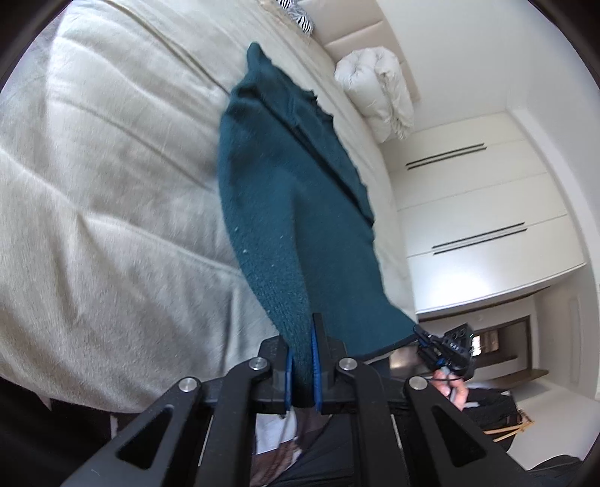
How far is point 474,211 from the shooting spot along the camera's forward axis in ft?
5.60

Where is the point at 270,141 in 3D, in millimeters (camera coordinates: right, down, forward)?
(-37, -155, 273)

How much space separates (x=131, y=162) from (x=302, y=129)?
0.30m

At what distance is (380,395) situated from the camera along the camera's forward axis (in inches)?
2.38

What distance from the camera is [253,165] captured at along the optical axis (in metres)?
0.23

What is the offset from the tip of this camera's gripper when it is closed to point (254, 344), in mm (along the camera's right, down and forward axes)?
(-37, 37, 52)

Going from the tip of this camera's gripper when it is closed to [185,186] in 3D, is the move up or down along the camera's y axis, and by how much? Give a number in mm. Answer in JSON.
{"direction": "up", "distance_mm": 91}

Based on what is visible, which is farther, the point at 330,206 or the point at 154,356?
the point at 330,206

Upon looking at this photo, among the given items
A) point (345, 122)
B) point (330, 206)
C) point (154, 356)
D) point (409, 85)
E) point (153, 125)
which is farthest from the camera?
point (409, 85)

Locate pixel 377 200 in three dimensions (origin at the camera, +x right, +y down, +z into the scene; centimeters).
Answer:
(31.6, -23.7, 87.0)

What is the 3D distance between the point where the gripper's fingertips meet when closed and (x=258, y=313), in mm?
77

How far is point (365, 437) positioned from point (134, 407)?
12.3cm

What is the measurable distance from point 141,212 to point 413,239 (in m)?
2.27

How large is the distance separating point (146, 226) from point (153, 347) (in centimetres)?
7.5

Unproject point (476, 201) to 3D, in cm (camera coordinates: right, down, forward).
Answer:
(173.2, -56.5, 171.4)

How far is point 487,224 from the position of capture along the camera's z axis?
1.60 metres

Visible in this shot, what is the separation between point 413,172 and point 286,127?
2409 mm

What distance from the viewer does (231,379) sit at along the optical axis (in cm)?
6.8

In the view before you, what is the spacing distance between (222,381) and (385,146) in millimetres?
3039

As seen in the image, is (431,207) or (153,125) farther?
(431,207)

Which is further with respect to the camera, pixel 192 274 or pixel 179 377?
pixel 192 274

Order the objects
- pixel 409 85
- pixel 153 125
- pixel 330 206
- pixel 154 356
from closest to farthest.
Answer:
pixel 154 356, pixel 153 125, pixel 330 206, pixel 409 85

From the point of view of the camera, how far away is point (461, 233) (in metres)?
1.75

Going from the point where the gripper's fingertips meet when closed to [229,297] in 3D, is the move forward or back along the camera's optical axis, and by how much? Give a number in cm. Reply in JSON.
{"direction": "forward", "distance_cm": 4.3}

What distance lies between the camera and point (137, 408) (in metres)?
0.09

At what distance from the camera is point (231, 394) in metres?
0.06

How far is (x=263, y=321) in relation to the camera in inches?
7.85
